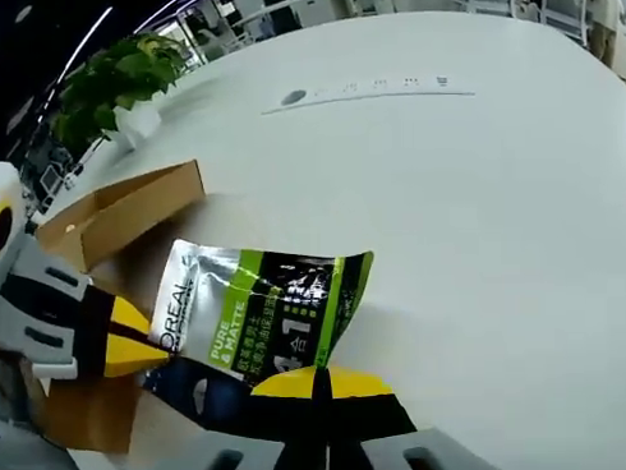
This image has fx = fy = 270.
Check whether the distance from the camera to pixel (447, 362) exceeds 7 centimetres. Yes
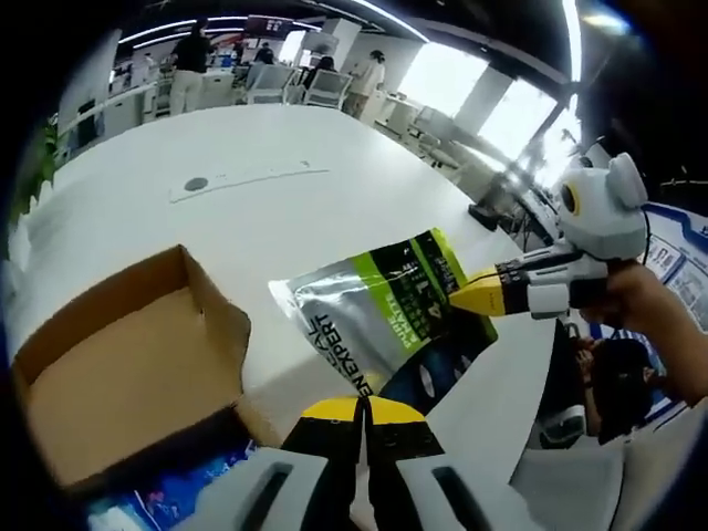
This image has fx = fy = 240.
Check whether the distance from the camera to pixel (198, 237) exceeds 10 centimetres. Yes
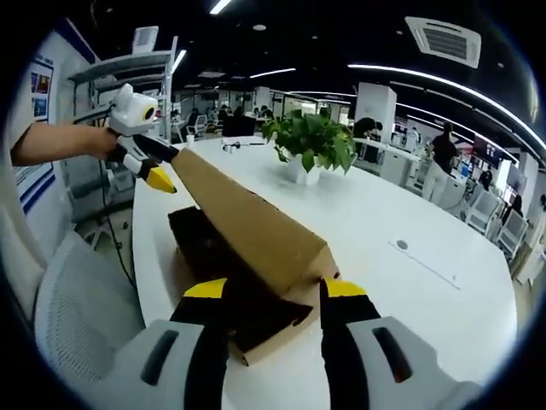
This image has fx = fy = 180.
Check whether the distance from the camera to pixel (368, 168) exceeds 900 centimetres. No
